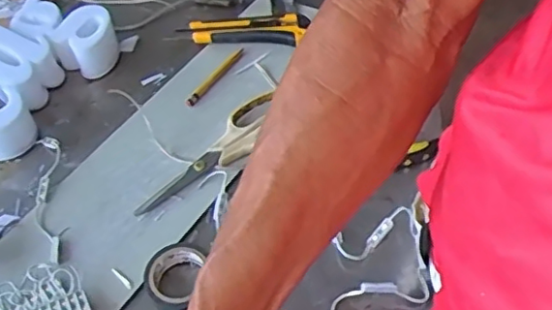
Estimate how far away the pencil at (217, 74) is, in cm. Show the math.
Edge pixels: (241, 49), (187, 105)
True span across the line of sight: about 8.3 cm
Span in pixels = sqrt((241 - 187)^2 + (105 - 49)^2) = 78 px
Focal length: about 610 px
Distance = focal length * true span / span in pixels = 610 * 8.3 / 78 = 64.9 cm
